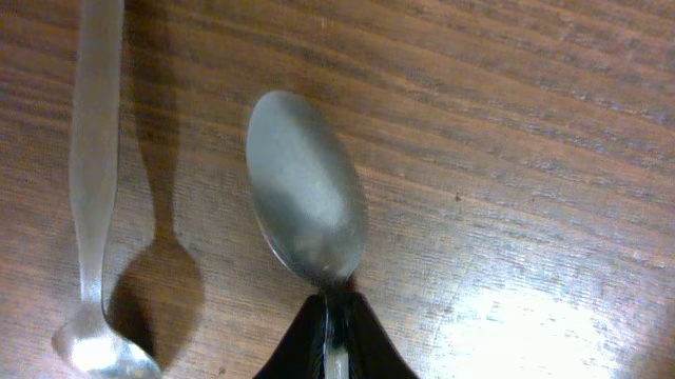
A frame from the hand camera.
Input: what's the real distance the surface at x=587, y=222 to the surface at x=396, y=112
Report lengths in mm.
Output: I'd say 59 mm.
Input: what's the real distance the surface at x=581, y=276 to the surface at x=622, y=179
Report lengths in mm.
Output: I'd say 28 mm.
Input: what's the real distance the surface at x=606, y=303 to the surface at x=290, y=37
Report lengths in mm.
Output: I'd say 112 mm.
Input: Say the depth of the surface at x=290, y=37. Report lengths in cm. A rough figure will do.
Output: The surface at x=290, y=37 sits about 8 cm away.
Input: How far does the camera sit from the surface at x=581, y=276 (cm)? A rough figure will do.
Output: The surface at x=581, y=276 sits about 9 cm away.
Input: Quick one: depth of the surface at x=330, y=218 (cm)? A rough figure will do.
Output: About 9 cm from the camera.
